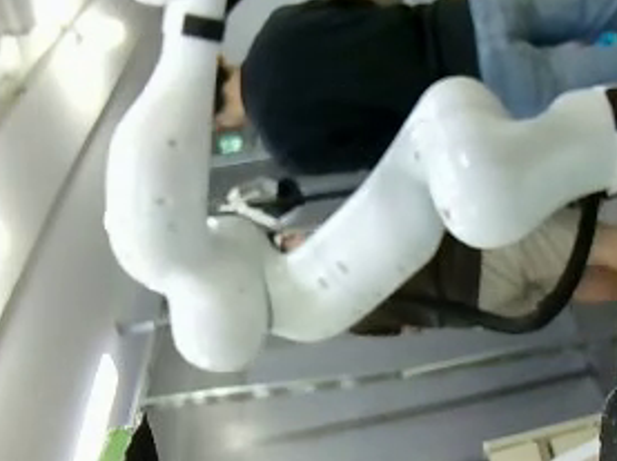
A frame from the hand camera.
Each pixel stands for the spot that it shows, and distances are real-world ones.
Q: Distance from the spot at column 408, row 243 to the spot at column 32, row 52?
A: 2.97 meters
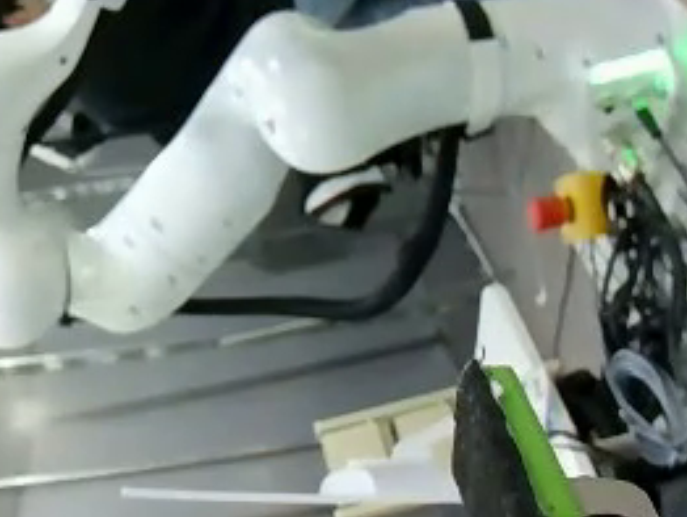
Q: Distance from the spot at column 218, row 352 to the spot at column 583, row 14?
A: 3.17 meters
